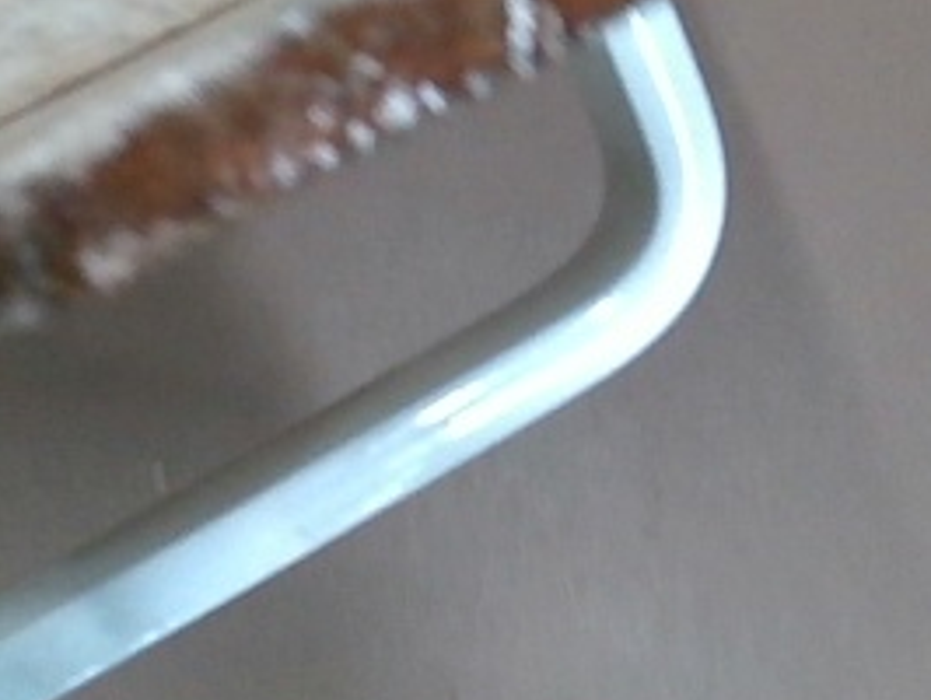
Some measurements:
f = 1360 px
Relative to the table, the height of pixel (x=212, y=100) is 16 cm.
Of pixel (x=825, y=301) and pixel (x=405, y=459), pixel (x=825, y=301) is lower.
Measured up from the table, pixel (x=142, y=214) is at 16 cm.
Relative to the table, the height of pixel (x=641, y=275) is 13 cm.
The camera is 26 cm above the table.
